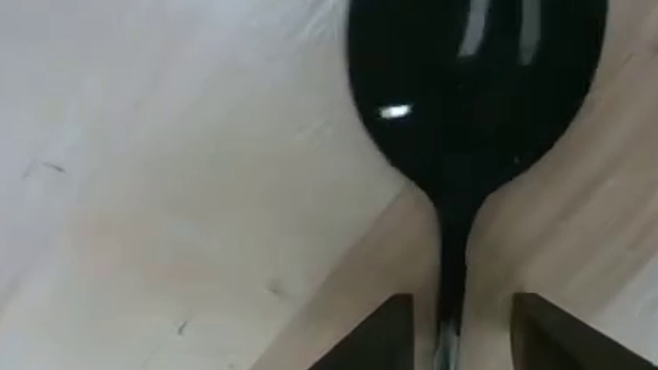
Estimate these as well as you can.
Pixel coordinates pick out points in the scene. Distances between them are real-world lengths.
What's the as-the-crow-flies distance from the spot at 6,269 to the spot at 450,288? about 8 centimeters
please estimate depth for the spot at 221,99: about 10 centimeters
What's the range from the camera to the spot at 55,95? about 10 centimeters
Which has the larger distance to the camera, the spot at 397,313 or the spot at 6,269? the spot at 6,269
